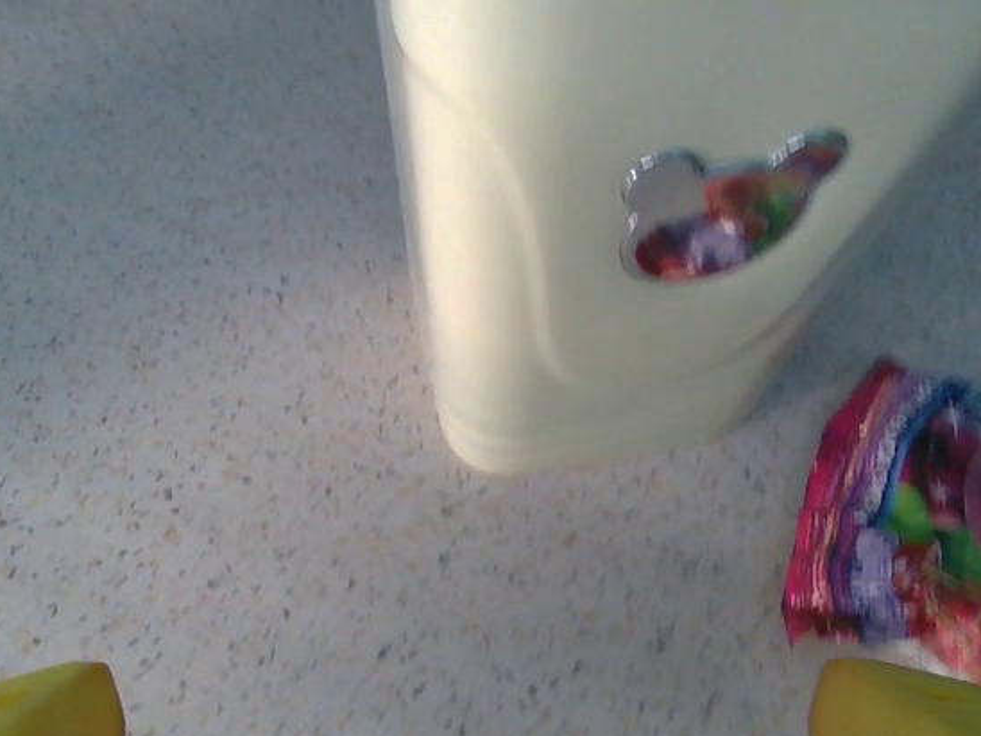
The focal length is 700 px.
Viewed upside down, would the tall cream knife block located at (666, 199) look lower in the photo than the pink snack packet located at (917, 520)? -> yes
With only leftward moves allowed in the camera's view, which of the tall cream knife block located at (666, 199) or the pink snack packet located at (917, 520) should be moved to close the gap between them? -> the pink snack packet
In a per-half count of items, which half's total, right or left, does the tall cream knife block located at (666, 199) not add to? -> left
